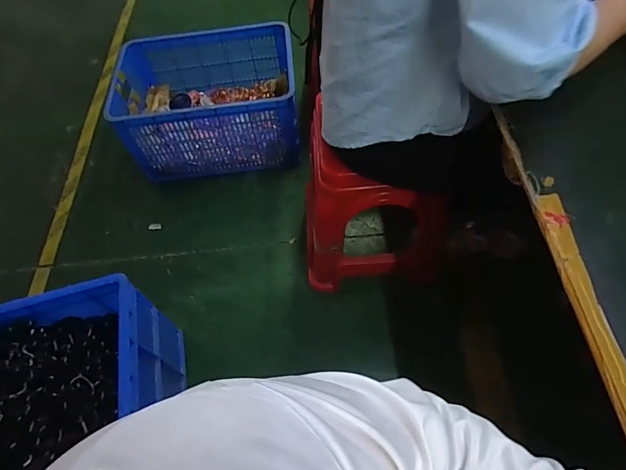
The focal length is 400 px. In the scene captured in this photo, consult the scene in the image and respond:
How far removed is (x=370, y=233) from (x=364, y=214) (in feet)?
0.257

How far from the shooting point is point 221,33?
1429mm

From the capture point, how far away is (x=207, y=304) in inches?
45.27

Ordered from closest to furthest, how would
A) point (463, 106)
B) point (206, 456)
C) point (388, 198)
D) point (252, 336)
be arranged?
point (206, 456)
point (463, 106)
point (388, 198)
point (252, 336)

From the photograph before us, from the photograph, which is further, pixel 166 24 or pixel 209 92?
pixel 166 24

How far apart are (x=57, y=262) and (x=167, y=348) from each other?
58.0 centimetres

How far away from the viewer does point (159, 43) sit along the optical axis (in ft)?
4.644

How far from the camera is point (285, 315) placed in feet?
3.647

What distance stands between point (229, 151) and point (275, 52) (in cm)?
41.1

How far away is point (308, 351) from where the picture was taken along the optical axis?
1.092m

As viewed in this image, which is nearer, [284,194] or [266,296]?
[266,296]

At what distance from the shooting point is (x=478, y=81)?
49.4 cm

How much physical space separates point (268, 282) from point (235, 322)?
14.6 centimetres

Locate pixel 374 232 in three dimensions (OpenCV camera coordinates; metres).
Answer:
(0.200, -0.008, 1.292)

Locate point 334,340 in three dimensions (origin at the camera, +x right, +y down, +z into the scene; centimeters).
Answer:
(6.0, 29.6, 111.9)

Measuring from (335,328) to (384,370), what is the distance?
0.178 m

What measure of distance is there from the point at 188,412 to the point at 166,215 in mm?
1286

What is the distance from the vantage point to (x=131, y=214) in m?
1.364

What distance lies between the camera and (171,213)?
54.00 inches

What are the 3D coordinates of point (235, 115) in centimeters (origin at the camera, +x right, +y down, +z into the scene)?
(-25.0, -38.5, 128.4)

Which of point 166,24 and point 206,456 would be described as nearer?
point 206,456

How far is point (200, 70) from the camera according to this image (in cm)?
152.1

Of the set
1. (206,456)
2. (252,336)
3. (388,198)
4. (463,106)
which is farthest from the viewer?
(252,336)
